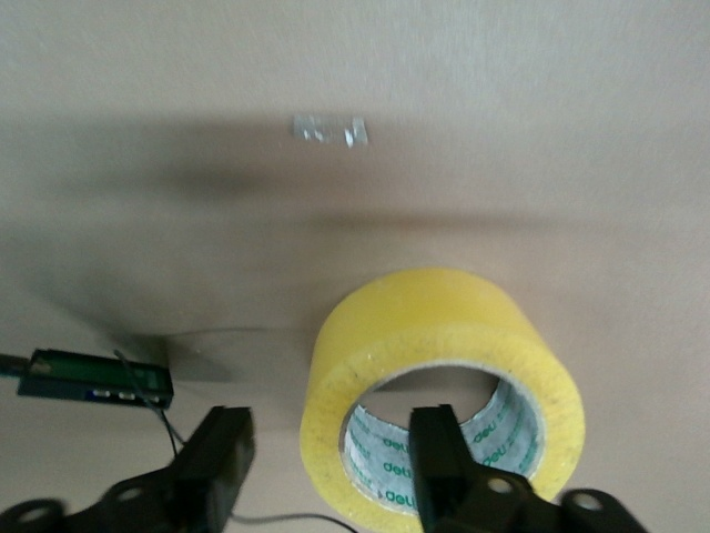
point <130, 508> observed depth: 9.1cm
point <475, 224> depth from viewpoint: 18.2cm
point <347, 73> / point <188, 289> distance: 11.4cm
lens-to-point <26, 244> distance: 18.4cm
depth to point <188, 289>: 19.3cm
depth offset point <635, 273> relative to point <347, 73>: 3.3cm
estimated depth of point <440, 445>: 11.6cm
point <130, 508> distance from point <635, 273>: 20.6cm
